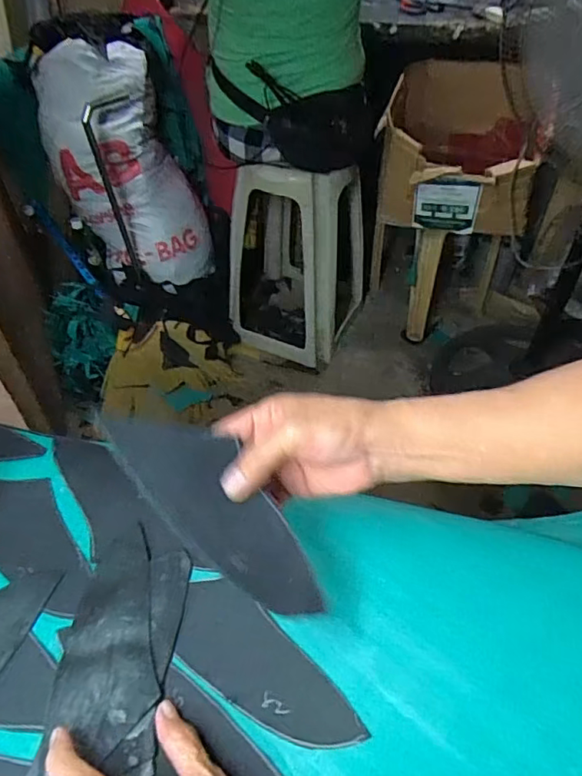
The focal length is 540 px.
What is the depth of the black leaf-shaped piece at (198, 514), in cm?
35.2
